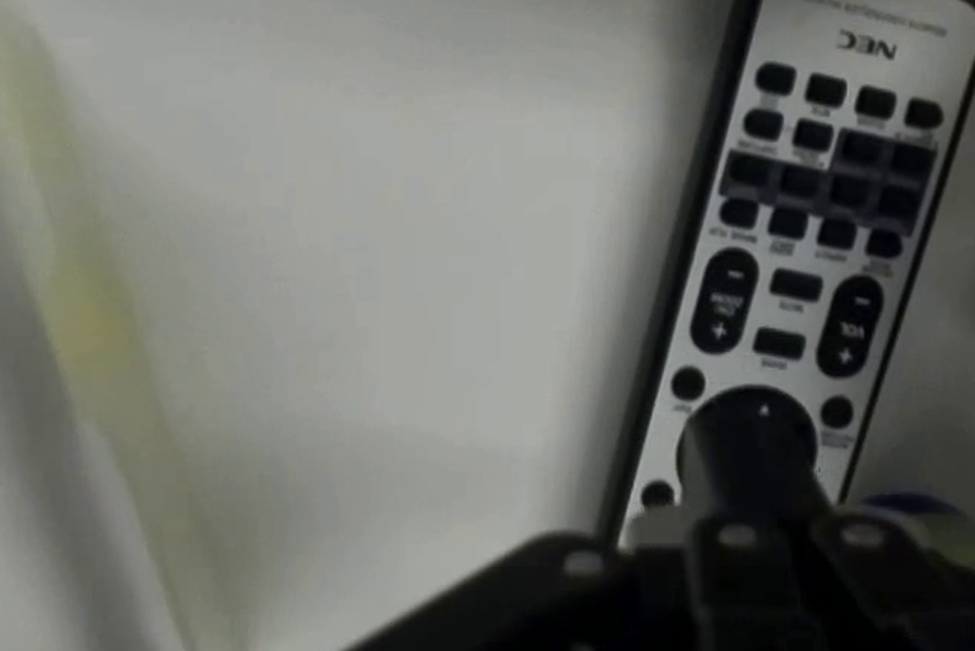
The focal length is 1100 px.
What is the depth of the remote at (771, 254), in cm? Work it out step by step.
Real span ≈ 5.0 cm
Opposite edges: (679, 229), (908, 292)
Span in the image = √((908 - 679)² + (292 - 229)²) = 238 px
Distance = focal length · real span / span in the image = 1100 · 5.0 / 238 = 23.1 cm
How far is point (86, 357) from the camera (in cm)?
22.8
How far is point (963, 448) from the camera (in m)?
0.26
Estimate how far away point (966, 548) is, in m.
0.25
